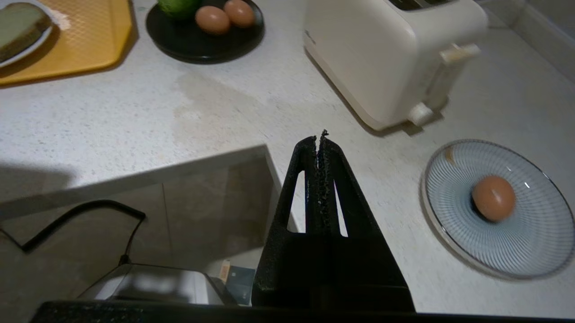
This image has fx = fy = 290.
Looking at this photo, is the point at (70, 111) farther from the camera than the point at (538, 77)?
No
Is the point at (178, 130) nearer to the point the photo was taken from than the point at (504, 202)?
No
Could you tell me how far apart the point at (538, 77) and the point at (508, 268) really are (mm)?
408
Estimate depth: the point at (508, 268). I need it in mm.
322
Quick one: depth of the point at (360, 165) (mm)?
397
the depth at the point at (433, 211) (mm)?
338
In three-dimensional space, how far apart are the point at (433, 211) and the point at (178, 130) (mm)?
345
